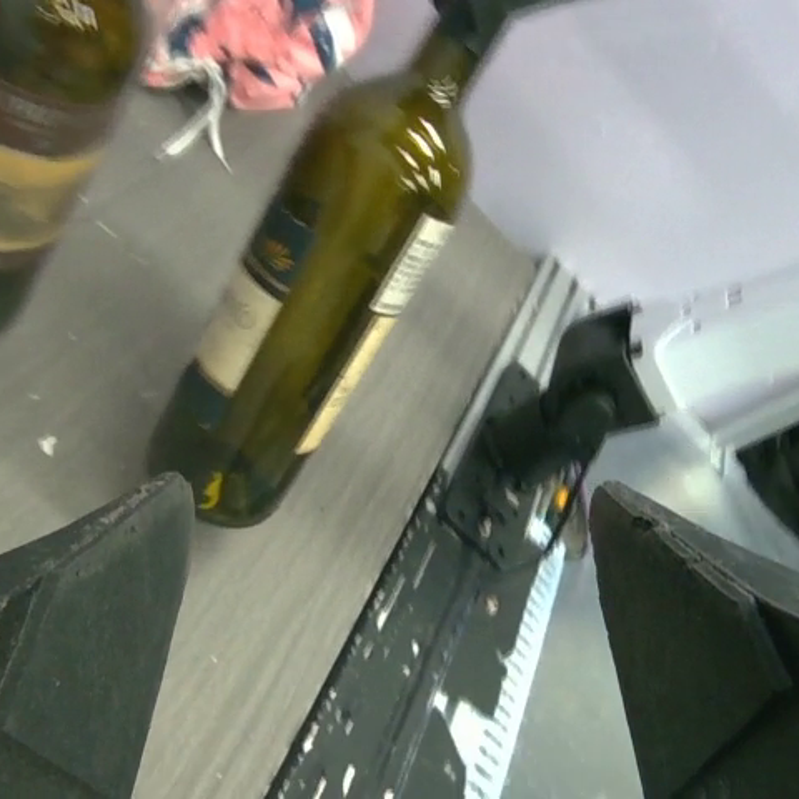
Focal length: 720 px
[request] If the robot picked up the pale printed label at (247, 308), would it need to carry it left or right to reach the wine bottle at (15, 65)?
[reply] left
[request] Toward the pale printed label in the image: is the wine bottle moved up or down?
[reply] down
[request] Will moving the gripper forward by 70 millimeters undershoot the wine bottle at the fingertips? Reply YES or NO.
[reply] YES
